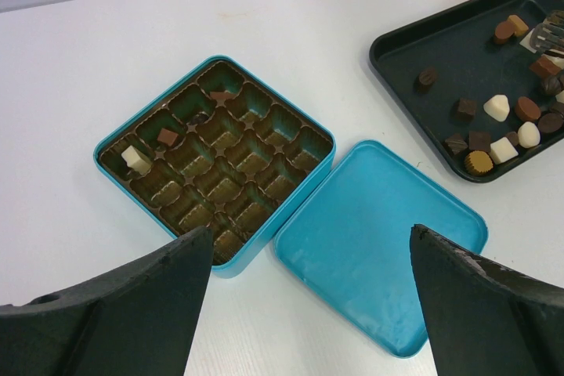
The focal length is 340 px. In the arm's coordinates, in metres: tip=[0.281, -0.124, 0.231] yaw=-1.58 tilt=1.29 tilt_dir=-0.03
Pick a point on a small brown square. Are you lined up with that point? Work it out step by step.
Small brown square: at (167, 137)
Spot straight below the gripper: (300, 291)
Gap right in the picture ≈ -0.143 m
Gap up in the picture ≈ 0.154 m
Picture right, in the arm's axes = (cos(yaw), sin(yaw)) = (cos(-1.58), sin(-1.58)) = (-0.009, -1.000)
Picture up, in the arm's axes = (-sin(yaw), cos(yaw)) = (1.000, -0.009)
Move = gap right × picture right + gap up × picture up = -0.143 × (-0.009, -1.000) + 0.154 × (1.000, -0.009) = (0.155, 0.142) m
Goal = tip + move = (0.281, -0.124) + (0.155, 0.142) = (0.436, 0.018) m
Distance to move = √(0.155² + 0.142²) = 0.210 m
Lined up (within 0.02 m)? 0.210 ≥ 0.02, so no
